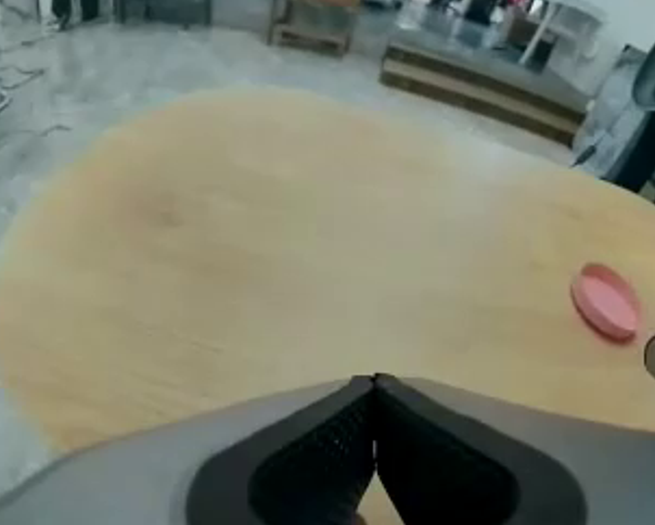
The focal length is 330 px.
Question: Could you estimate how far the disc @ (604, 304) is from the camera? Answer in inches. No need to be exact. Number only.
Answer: 10

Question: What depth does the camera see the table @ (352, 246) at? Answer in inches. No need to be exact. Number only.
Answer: 10

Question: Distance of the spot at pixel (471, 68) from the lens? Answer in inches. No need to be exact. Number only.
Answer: 76

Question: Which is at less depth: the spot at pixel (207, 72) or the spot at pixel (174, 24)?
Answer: spot at pixel (207, 72)

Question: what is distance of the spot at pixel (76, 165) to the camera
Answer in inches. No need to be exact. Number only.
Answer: 11

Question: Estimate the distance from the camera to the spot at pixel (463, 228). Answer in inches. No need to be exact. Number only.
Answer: 12

